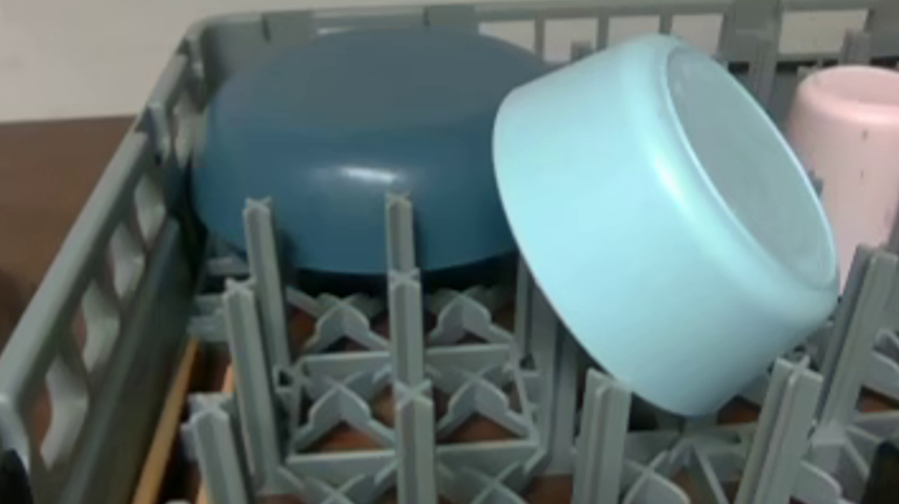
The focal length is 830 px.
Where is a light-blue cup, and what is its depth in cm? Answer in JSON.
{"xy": [668, 222], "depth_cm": 20.6}
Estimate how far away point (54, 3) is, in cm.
55.6
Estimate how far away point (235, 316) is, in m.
0.263
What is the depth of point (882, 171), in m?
0.335
